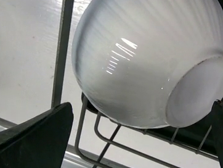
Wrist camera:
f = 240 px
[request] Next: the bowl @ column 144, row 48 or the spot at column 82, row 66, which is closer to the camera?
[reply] bowl @ column 144, row 48
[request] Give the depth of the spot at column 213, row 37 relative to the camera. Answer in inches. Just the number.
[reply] 5.2
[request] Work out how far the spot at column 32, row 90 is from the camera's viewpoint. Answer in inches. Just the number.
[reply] 14.4
